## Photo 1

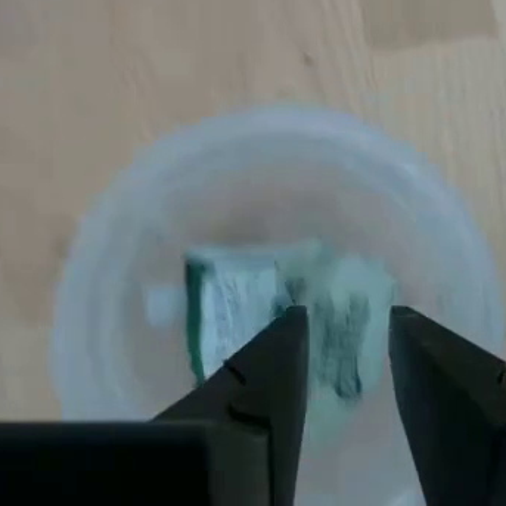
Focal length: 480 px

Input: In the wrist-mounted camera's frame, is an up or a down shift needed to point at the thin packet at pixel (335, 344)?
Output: down
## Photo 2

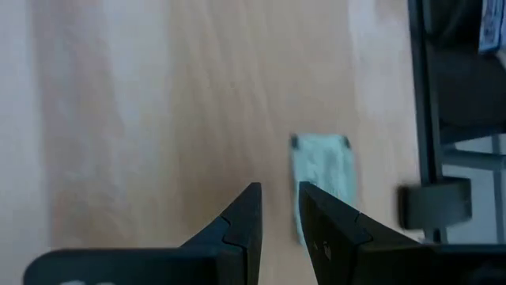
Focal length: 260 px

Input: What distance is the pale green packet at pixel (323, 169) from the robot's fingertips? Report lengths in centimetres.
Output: roughly 3.7 cm
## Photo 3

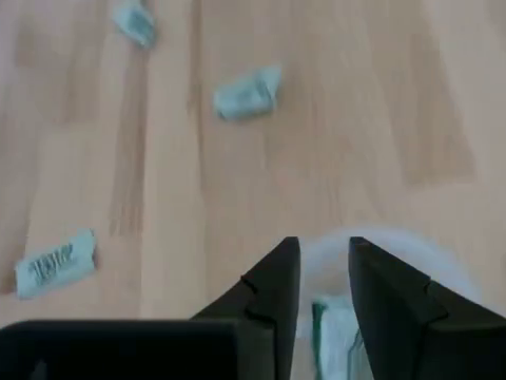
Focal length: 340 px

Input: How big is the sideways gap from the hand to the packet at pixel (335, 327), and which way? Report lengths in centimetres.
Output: 1.5 cm right
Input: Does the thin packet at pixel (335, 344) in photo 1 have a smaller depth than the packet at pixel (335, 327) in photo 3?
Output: yes
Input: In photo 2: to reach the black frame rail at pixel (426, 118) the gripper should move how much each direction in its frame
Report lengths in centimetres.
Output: 10.0 cm right; 1.5 cm up; 6.3 cm forward
